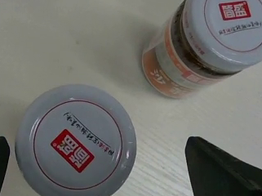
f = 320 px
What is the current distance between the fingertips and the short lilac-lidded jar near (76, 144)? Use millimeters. 12
